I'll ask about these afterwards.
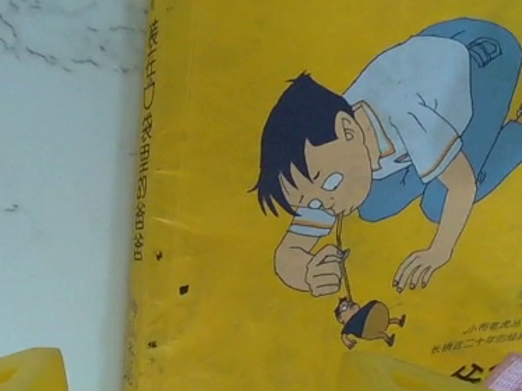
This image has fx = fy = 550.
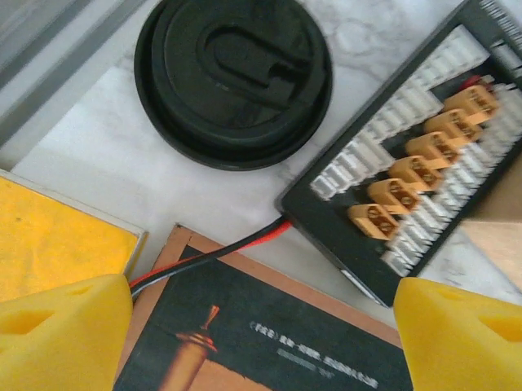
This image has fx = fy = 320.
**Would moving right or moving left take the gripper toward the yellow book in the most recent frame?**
left

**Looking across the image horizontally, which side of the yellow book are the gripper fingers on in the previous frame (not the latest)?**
left

